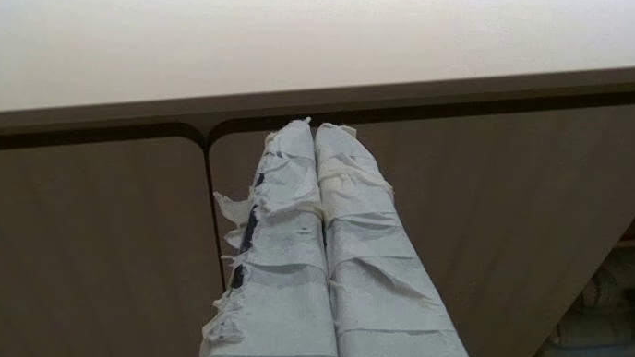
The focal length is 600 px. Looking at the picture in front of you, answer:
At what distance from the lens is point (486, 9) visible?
522 millimetres

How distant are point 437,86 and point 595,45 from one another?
0.136 meters

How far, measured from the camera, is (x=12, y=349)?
26.63 inches

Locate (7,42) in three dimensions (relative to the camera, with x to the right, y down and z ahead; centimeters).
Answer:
(-25.3, -11.1, 47.1)

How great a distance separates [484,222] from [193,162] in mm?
297

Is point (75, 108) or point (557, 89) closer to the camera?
point (75, 108)

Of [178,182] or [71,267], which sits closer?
[178,182]

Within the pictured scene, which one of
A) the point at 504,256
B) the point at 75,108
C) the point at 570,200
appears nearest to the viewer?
the point at 75,108

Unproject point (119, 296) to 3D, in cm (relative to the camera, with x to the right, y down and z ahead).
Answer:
(-20.9, 12.4, 61.8)

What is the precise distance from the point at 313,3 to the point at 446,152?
6.69 inches

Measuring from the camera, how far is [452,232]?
2.017 feet

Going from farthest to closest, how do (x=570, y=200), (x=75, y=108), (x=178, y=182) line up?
(x=570, y=200)
(x=178, y=182)
(x=75, y=108)

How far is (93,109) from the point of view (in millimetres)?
426

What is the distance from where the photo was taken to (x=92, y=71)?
17.65 inches

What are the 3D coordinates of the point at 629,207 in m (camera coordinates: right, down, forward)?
(0.302, 0.028, 0.620)

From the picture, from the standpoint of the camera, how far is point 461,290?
2.328 feet

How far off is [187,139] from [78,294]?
256mm

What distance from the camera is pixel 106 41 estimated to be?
0.475 metres

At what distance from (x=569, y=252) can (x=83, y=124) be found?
1.692 ft

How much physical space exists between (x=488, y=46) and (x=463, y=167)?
0.352 ft

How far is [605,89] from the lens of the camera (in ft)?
1.673

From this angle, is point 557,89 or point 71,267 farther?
point 71,267

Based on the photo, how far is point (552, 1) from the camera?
20.99 inches
